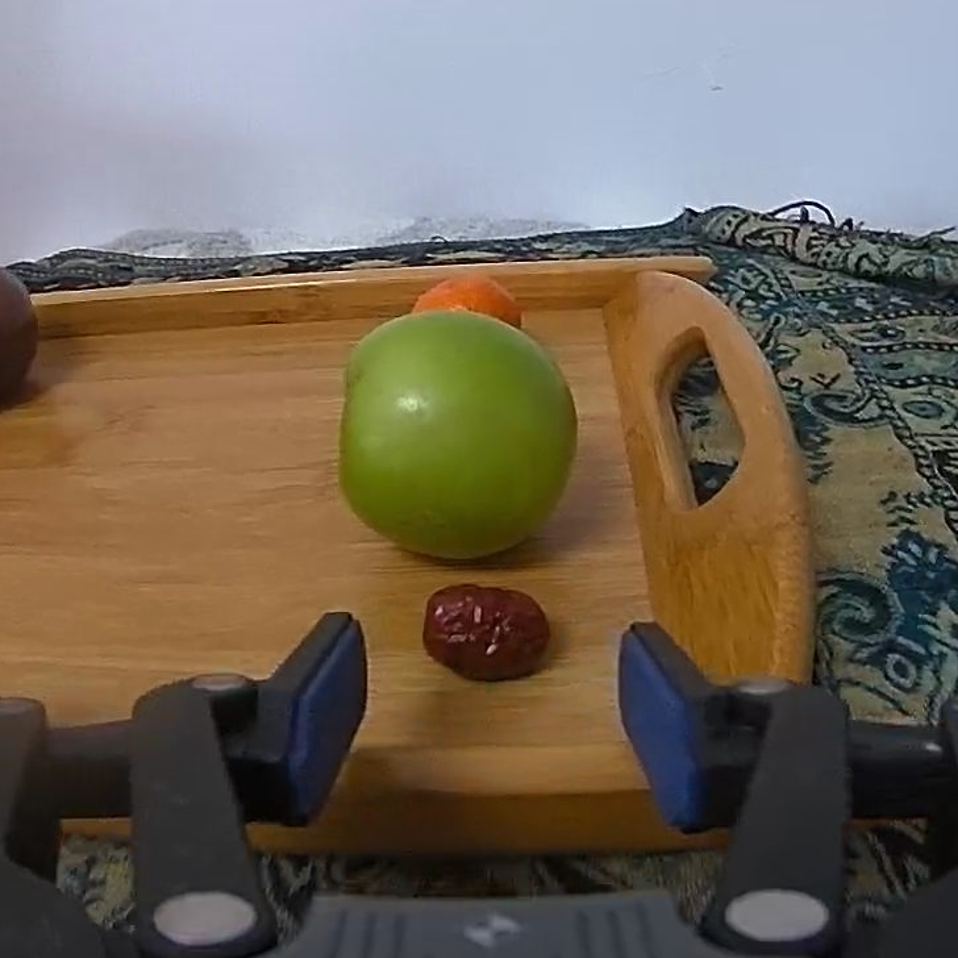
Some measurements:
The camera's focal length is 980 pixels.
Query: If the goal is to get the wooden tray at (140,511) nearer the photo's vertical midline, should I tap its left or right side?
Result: left
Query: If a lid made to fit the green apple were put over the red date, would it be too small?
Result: no
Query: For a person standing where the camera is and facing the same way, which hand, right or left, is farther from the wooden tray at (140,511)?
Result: right
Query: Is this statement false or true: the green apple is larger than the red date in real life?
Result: true
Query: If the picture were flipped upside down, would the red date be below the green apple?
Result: no
